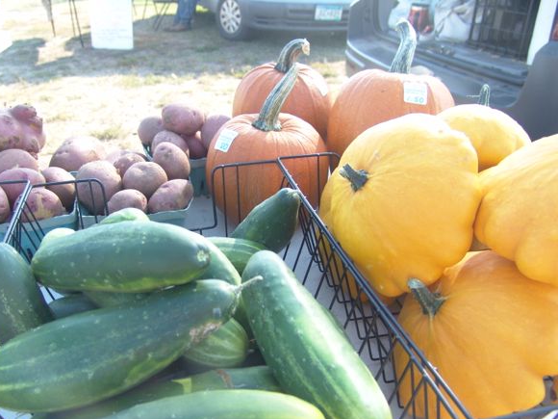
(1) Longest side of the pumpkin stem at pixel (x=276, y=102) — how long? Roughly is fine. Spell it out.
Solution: nine centimetres
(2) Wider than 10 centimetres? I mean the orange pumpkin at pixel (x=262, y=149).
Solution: yes
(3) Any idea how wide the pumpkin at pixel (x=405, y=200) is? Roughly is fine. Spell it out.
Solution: sixteen centimetres
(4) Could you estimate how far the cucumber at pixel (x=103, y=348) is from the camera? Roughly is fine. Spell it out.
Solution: fifty-one centimetres
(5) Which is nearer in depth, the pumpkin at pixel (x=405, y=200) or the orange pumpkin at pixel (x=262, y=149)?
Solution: the pumpkin
